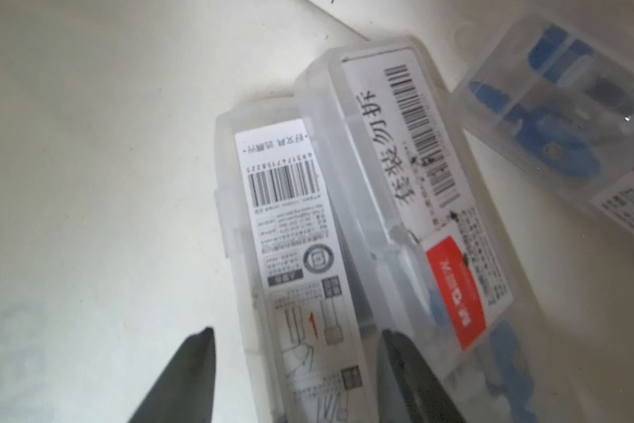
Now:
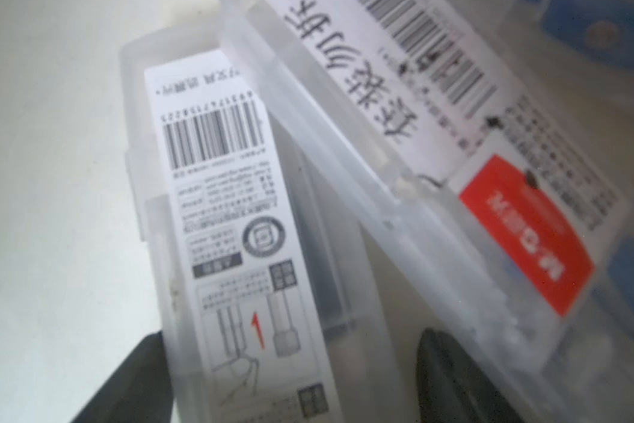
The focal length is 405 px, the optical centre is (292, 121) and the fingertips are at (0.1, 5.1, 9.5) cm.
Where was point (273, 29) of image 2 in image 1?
[348, 102]
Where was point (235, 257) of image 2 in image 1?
[298, 272]
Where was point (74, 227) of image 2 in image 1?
[159, 250]
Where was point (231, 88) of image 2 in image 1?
[297, 149]
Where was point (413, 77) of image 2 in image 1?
[418, 168]
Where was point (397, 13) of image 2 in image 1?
[417, 124]
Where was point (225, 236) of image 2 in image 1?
[291, 257]
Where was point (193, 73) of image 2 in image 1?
[270, 137]
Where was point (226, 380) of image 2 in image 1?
[290, 360]
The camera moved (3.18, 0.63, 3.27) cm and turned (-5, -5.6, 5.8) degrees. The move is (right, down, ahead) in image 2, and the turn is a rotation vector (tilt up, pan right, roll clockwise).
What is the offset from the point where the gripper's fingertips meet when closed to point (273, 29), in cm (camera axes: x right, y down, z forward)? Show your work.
In image 1: (348, 102)
Lens distortion: small
Corrected for the turn = (348, 102) rotated by (5, 5.6, -5.8) degrees = (386, 58)
Disparity in x = 386 - 273 = 113 px
Pixels from centre = 386 - 292 = 94 px
Depth = (focal length * move right - pixels from centre * move ahead) / disparity = (405 * 3.18 - 94 * 3.27) / 113 = (1287.9 - 307.38) / 113 = 980.52 / 113 = 8.7 cm
Right of the camera ≈ -0.4 cm
Down from the camera ≈ -1.8 cm
Offset = (right, down, depth) - fingertips = (-0.4, -1.8, 8.7) - (0.1, 5.1, 9.5) = (-0.5, -6.9, -0.8) cm
Between the fingers? no
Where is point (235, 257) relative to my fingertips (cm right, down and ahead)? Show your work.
In image 1: (298, 272)
Lens distortion: small
Corrected for the turn = (298, 272) rotated by (5, 5.6, -5.8) degrees = (350, 231)
Disparity in x = 350 - 235 = 115 px
Pixels from centre = 350 - 292 = 58 px
Depth = (focal length * move right - pixels from centre * move ahead) / disparity = (405 * 3.18 - 58 * 3.27) / 115 = (1287.9 - 189.66) / 115 = 1098.24 / 115 = 9.5 cm
Right of the camera ≈ -1.3 cm
Down from the camera ≈ 3.0 cm
Offset = (right, down, depth) - fingertips = (-1.3, 3.0, 9.5) - (0.1, 5.1, 9.5) = (-1.4, -2.1, 0.0) cm
Between the fingers? no
